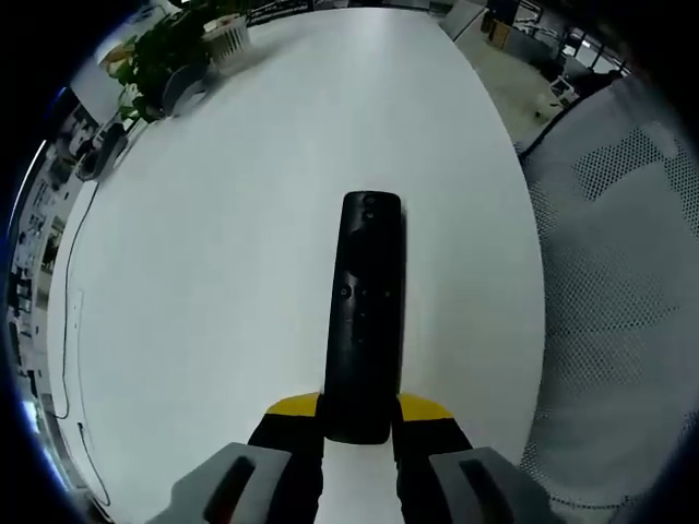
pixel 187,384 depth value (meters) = 0.124
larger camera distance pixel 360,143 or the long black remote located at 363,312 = pixel 360,143
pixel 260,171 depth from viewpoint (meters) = 0.165
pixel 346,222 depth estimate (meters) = 0.127
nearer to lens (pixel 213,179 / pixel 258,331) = pixel 258,331
